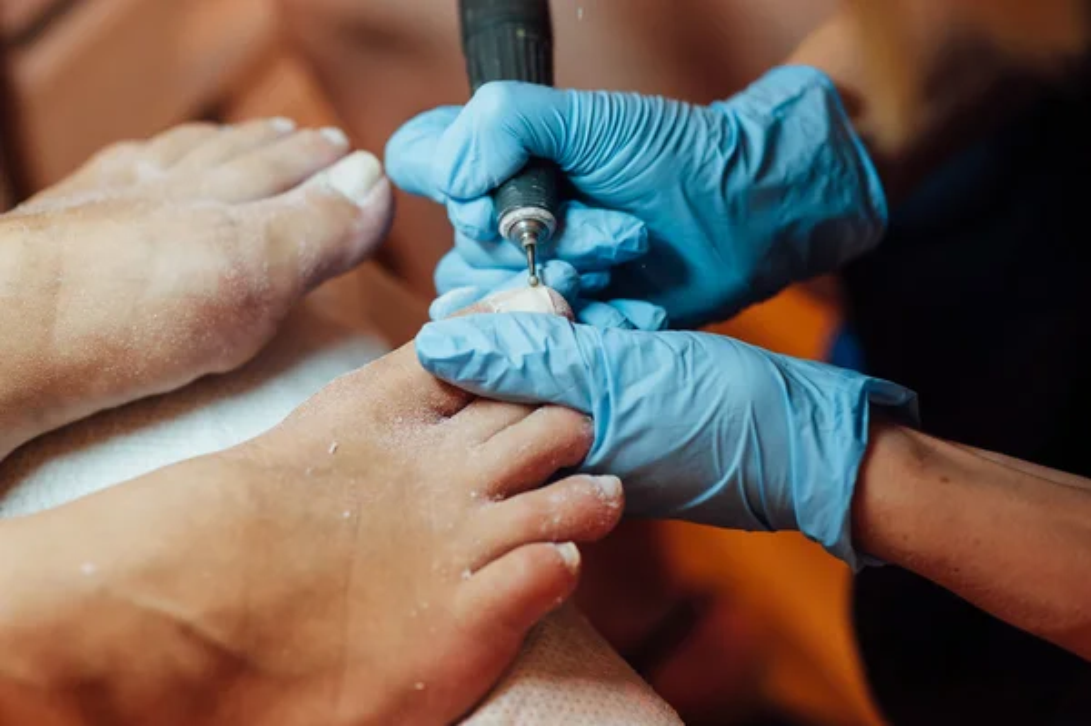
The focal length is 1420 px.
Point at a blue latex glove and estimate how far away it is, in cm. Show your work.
Location: (686, 415)
Edges: (420, 332), (857, 470)
Span in pixels = sqrt((857 - 420)**2 + (470 - 332)**2) = 458 px
True span ~ 13.5 cm
Distance = focal length * true span / span in pixels = 1420 * 13.5 / 458 = 41.9 cm
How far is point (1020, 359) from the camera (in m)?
0.554
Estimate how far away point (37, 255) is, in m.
0.448
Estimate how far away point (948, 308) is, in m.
0.580
